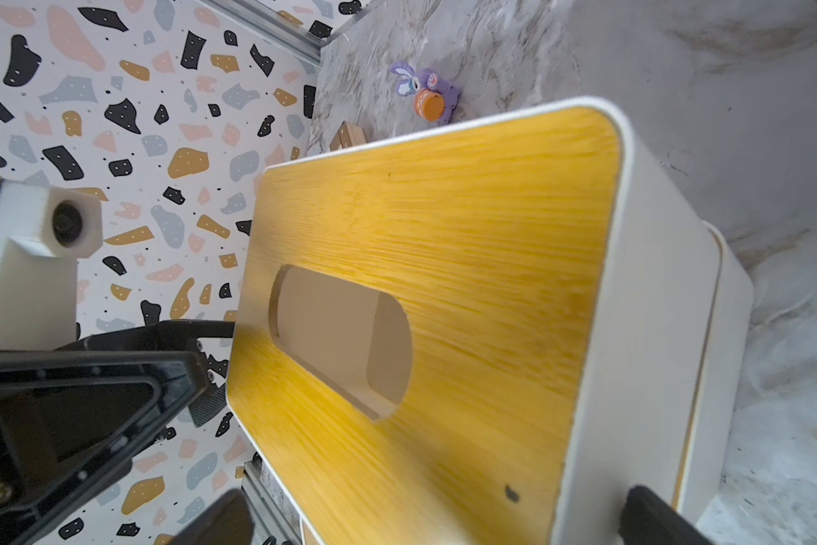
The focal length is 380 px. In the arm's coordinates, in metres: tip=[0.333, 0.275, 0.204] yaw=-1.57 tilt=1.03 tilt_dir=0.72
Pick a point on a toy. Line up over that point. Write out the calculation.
Toy: pixel (428, 95)
Where the gripper would land: (439, 509)
Error right in the image ≈ -0.164 m
Error up in the image ≈ 0.285 m
Image right, in the arm's axes = (cos(yaw), sin(yaw)) = (cos(-1.57), sin(-1.57)) = (0.001, -1.000)
Image up, in the arm's axes = (-sin(yaw), cos(yaw)) = (1.000, 0.001)
Move = error right × image right + error up × image up = -0.164 × (0.001, -1.000) + 0.285 × (1.000, 0.001) = (0.285, 0.164) m
Goal = tip + move = (0.333, 0.275) + (0.285, 0.164) = (0.618, 0.439) m
Distance to move = √(0.285² + 0.164²) = 0.329 m
Lined up before the move (within 0.02 m)? 0.329 ≥ 0.02, so no
